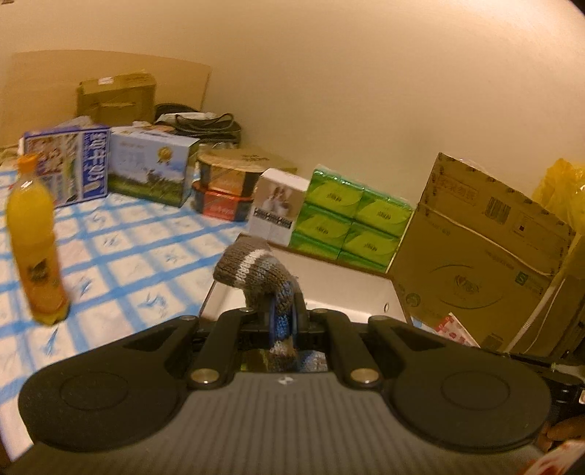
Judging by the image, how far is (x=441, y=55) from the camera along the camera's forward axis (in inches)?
32.90

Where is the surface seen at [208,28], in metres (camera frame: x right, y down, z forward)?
(-0.514, -1.355, 1.396)

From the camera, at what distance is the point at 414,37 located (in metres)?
0.876

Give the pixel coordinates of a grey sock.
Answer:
(256,270)

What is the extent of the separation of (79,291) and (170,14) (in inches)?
64.58

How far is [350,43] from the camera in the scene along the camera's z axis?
1.054 m

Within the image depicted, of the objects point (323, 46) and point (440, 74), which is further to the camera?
point (323, 46)

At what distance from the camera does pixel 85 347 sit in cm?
31.4

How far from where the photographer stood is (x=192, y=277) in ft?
1.817

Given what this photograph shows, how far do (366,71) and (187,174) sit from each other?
35.90 inches

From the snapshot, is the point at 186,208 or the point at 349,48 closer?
the point at 186,208

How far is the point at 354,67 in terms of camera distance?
1083 mm

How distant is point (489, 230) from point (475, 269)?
0.317ft

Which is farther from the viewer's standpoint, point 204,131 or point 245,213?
point 204,131

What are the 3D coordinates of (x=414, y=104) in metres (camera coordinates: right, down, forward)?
(0.545, -0.537, 0.975)

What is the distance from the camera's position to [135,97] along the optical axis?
111.5cm

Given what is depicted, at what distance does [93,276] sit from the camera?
0.446 metres

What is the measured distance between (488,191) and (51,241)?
80.6 cm
